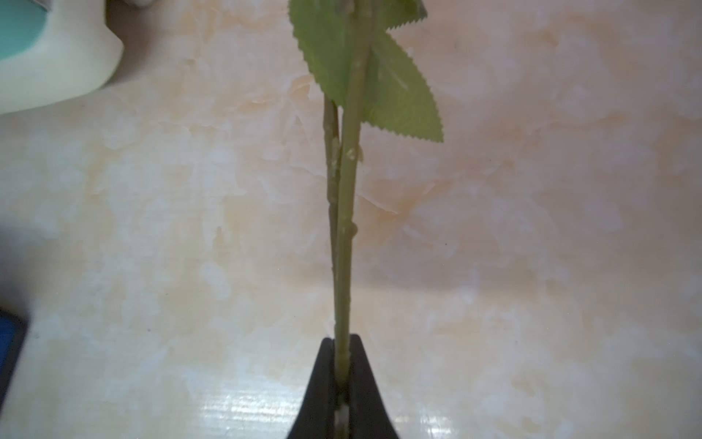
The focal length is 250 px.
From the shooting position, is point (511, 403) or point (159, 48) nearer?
point (511, 403)

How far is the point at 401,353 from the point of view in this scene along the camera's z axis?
0.471ft

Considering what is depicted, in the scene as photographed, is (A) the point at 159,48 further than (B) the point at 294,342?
Yes

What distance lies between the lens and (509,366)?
0.452 feet

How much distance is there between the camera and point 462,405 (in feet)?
0.46

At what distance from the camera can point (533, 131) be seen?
145mm

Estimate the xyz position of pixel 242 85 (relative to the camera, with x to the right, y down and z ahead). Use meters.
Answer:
(-0.067, -0.079, 0.166)

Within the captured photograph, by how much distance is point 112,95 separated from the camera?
0.569 ft

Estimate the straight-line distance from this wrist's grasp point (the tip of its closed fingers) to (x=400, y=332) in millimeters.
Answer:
62

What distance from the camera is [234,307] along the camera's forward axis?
0.15 m

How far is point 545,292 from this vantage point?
138 mm

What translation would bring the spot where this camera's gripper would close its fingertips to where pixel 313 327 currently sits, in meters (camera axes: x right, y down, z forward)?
(-0.018, 0.015, 0.054)

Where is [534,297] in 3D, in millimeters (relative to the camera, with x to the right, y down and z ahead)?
(108, 45, 139)

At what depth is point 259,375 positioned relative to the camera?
0.15 metres

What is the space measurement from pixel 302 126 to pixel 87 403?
218 mm

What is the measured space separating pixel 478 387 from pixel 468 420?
18 mm

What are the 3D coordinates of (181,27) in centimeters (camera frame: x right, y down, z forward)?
(-11.3, -12.0, 17.2)

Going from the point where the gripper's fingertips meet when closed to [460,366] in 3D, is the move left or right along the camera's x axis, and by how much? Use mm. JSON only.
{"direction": "right", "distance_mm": 67}

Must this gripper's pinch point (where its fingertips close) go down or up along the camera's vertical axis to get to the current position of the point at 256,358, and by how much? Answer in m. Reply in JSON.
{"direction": "down", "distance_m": 0.034}

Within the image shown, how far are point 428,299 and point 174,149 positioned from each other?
18.7cm

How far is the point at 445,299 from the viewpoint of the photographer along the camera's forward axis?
14.3 cm

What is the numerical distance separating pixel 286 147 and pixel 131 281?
0.13m

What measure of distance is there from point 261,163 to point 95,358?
0.531 feet

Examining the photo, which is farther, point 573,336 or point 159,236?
point 159,236

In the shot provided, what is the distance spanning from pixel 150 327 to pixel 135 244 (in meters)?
0.05
